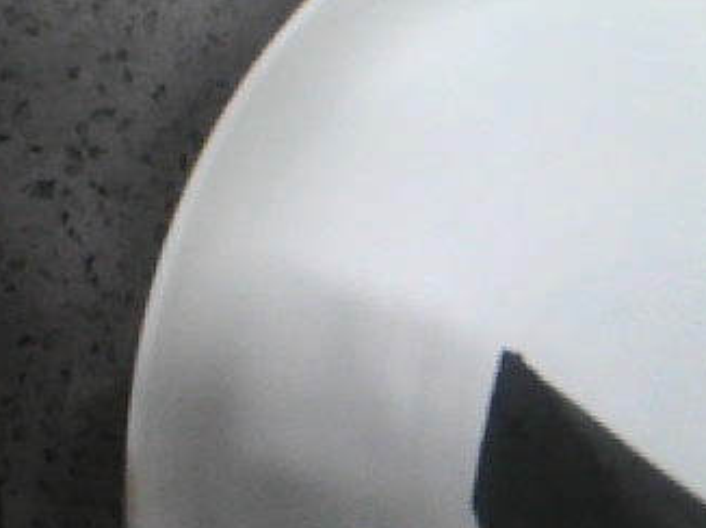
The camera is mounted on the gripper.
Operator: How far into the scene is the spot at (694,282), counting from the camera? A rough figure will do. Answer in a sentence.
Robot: The distance between the lens and the spot at (694,282) is 19 centimetres.
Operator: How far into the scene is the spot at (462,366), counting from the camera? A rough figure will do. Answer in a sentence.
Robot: The distance between the lens and the spot at (462,366) is 17 centimetres.
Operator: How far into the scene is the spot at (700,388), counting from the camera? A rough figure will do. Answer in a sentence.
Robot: The distance between the lens and the spot at (700,388) is 19 centimetres.
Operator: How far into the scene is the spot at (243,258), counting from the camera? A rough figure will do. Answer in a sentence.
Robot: The distance between the lens and the spot at (243,258) is 15 centimetres.
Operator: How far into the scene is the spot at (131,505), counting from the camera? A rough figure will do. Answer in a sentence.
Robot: The distance between the lens and the spot at (131,505) is 13 centimetres.
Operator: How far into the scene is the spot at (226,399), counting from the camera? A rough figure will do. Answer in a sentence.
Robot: The distance between the lens and the spot at (226,399) is 15 centimetres.
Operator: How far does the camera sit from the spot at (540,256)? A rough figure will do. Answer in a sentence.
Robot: The depth at the spot at (540,256) is 18 centimetres.
